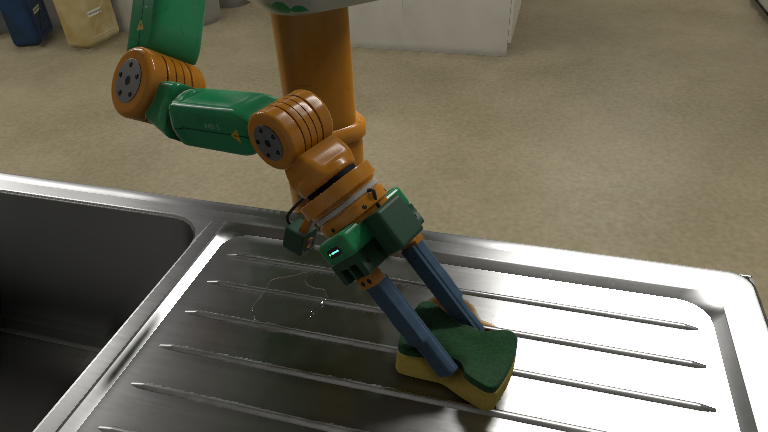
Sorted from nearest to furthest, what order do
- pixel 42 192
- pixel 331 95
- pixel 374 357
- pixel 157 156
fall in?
pixel 374 357, pixel 42 192, pixel 331 95, pixel 157 156

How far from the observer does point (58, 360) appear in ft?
2.916

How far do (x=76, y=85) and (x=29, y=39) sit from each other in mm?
891

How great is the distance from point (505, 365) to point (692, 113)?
2787mm

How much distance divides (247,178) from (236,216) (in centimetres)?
181.7

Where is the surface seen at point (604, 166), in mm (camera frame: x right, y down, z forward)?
(932, -209, 2439)

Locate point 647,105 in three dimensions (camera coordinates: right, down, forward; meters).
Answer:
(1.317, -0.552, 2.885)

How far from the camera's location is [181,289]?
0.600 m

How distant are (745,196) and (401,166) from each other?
1355 millimetres

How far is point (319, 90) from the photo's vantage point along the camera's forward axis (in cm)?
94.4

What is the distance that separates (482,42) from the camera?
345.3cm

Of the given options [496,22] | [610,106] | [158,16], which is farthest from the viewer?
[496,22]

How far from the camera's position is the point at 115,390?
503 millimetres

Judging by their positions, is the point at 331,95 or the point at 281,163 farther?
the point at 331,95

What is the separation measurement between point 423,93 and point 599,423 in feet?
9.038

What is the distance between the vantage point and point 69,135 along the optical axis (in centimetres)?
283.6

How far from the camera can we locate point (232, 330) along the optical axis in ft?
1.820

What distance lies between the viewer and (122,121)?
294.1cm

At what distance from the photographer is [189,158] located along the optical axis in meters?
2.614

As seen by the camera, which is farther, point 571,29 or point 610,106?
point 571,29

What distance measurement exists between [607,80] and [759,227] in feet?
4.367

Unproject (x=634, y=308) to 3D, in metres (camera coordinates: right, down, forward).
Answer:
(0.243, 0.090, 0.560)

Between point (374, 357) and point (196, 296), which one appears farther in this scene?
point (196, 296)
